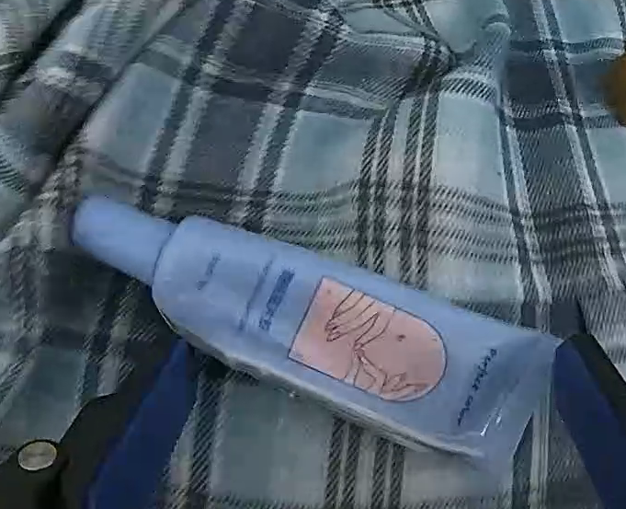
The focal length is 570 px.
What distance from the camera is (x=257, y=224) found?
143 millimetres

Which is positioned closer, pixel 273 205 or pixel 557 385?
pixel 557 385

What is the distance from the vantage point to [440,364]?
0.376 feet

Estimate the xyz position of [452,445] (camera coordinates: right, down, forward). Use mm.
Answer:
(29, 42, 115)

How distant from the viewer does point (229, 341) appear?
0.119 meters

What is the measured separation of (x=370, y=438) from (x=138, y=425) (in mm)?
57

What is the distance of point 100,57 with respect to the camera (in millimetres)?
125

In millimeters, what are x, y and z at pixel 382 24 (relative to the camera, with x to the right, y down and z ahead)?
(20, -69, 160)

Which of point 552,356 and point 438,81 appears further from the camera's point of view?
point 438,81

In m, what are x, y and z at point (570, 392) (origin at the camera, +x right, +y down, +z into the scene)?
(0.050, 0.029, 0.103)

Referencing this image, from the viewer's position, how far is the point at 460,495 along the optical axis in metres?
0.120

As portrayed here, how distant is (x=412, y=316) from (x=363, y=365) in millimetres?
14

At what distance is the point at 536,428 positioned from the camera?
125mm

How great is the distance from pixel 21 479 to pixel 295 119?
11.6cm

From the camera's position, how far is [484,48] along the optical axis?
0.151 metres

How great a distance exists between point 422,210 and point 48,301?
9.3cm

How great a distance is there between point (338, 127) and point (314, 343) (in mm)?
65

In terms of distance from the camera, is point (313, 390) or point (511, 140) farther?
point (511, 140)

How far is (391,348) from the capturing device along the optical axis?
0.115 metres

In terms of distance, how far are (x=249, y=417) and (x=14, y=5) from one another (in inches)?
5.03

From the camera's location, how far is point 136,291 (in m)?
0.136
